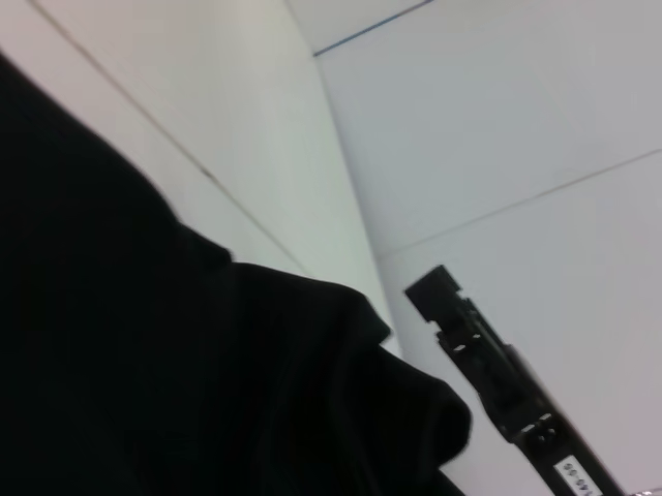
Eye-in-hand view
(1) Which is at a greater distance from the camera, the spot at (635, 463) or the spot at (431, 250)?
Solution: The spot at (431, 250).
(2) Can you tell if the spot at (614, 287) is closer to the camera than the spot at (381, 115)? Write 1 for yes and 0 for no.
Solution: 1
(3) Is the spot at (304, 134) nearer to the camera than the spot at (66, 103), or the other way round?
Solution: The spot at (66, 103).
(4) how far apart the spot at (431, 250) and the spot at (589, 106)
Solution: About 27.6 cm.
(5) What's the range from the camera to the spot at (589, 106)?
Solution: About 83.1 cm.
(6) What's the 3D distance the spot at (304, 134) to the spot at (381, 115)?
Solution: About 25.7 cm.
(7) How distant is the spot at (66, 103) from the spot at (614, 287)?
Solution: About 65.6 cm.
